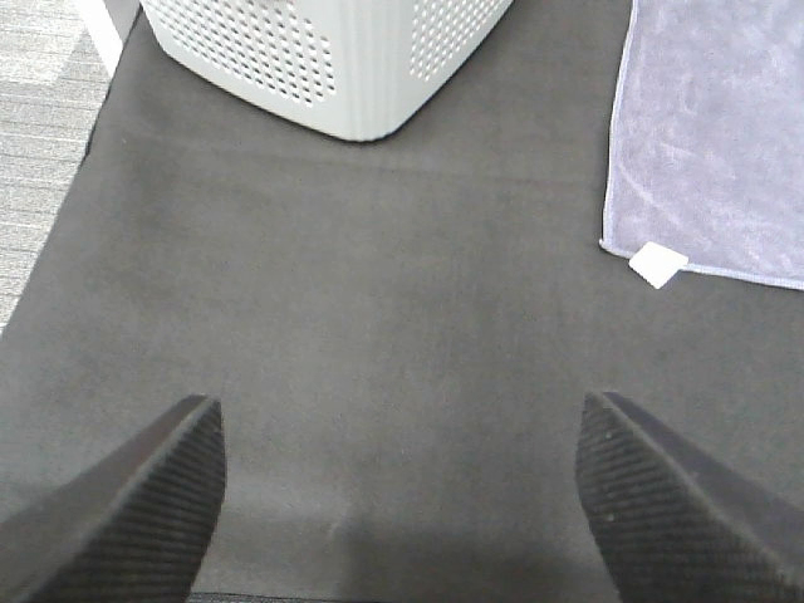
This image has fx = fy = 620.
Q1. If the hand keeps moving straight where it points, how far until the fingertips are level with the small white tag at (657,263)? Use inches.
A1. The approach depth from the fingertips to the small white tag at (657,263) is about 11.6 inches.

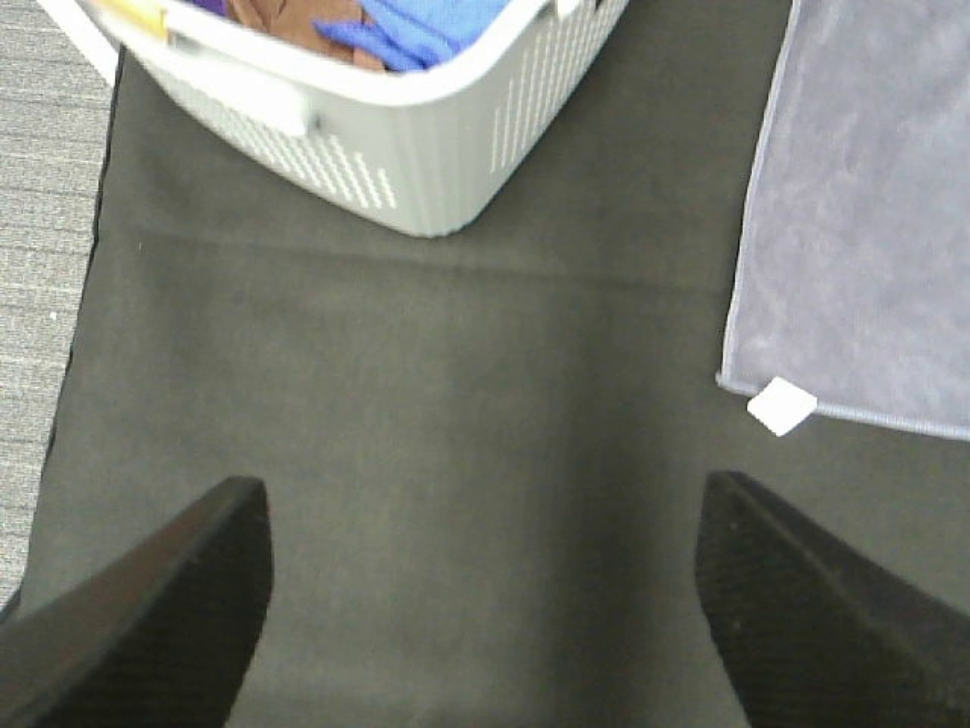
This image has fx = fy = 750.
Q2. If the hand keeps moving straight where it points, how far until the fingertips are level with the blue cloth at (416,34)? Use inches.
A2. The approach depth from the fingertips to the blue cloth at (416,34) is about 14.0 inches.

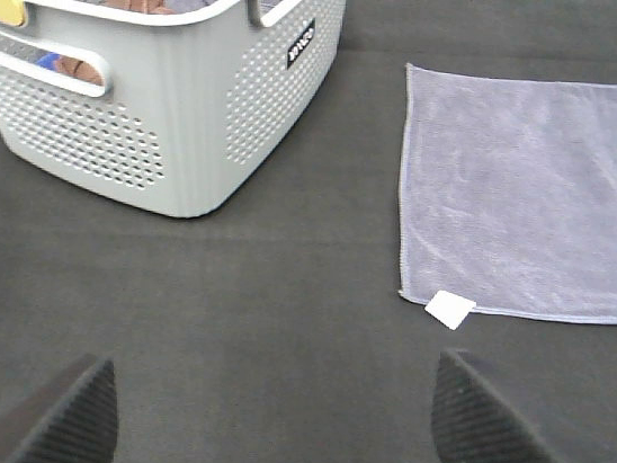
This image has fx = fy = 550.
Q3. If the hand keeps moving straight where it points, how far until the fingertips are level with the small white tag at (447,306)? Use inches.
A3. The approach depth from the fingertips to the small white tag at (447,306) is about 11.4 inches.

